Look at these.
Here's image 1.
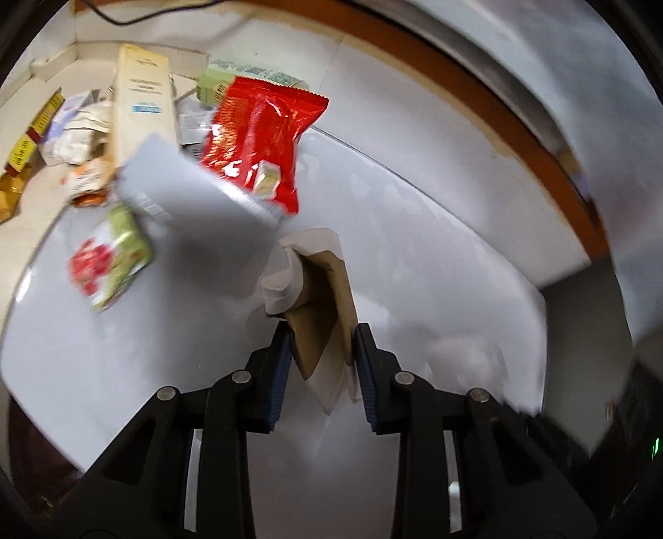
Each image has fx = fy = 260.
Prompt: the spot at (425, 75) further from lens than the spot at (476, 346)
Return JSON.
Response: {"estimate": false}

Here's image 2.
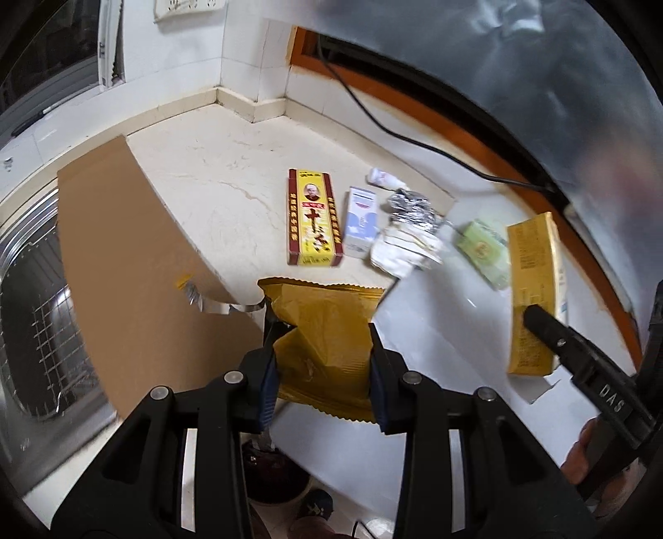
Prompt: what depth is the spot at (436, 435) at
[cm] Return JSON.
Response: {"estimate_cm": 5.3}

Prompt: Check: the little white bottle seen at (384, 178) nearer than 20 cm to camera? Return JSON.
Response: {"estimate": false}

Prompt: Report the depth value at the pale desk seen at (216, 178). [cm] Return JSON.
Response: {"estimate_cm": 32.8}

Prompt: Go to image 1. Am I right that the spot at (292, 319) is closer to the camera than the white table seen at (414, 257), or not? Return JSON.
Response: {"estimate": true}

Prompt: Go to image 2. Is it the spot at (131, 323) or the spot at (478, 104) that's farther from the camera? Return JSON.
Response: {"estimate": "spot at (478, 104)"}

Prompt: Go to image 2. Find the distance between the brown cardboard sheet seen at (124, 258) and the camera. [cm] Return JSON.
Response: {"estimate_cm": 22.5}

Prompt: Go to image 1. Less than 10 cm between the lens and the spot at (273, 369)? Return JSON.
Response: {"estimate": true}

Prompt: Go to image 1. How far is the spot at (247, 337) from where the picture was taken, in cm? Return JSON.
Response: {"estimate_cm": 17.2}

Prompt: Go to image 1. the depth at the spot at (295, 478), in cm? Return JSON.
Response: {"estimate_cm": 13.9}

